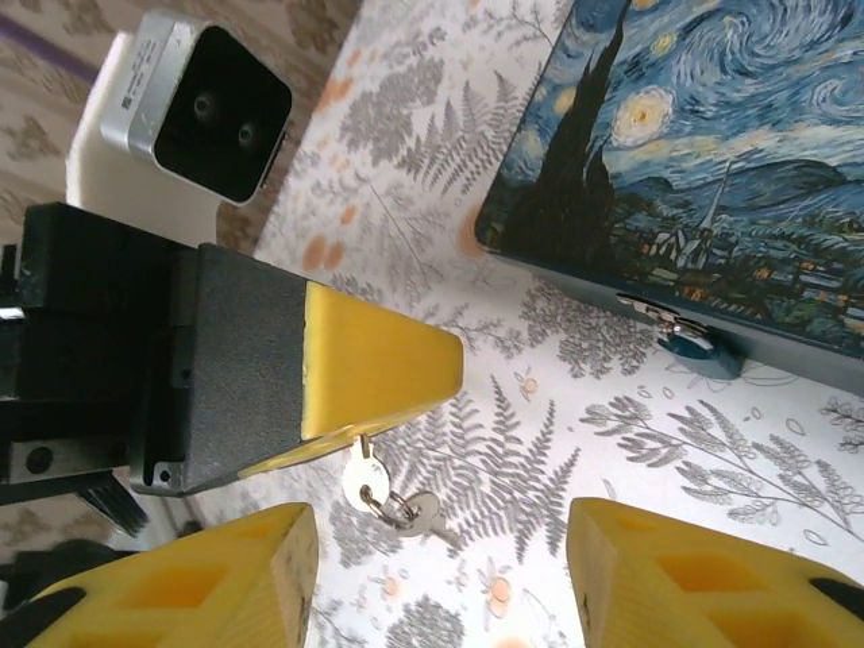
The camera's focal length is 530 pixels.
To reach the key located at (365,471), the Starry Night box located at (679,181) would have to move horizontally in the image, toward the left.
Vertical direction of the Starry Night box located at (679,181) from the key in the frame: up
